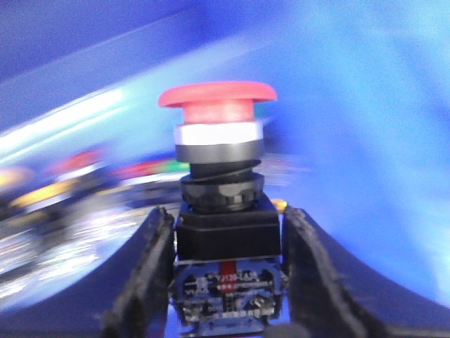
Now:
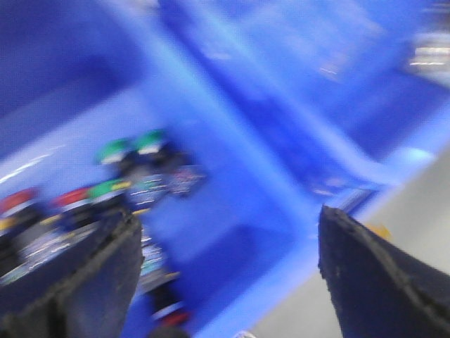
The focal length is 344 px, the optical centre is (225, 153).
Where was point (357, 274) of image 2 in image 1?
on the gripper
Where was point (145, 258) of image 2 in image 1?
hidden
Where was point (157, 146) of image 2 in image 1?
hidden
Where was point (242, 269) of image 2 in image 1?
hidden
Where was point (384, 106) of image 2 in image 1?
out of view
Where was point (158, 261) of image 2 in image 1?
hidden
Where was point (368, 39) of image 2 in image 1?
out of view
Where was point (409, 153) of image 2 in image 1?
out of view
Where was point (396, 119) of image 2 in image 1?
out of view
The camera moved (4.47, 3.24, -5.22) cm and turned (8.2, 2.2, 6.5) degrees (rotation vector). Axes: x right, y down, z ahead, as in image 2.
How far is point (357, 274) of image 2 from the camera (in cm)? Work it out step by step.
Same point in image 1: it moves with the camera, so can't triangulate
Depth by eye ~ 8.8 cm
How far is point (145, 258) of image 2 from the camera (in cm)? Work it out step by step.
Same point in image 1: hidden, so can't triangulate
Depth by eye ~ 33.2 cm
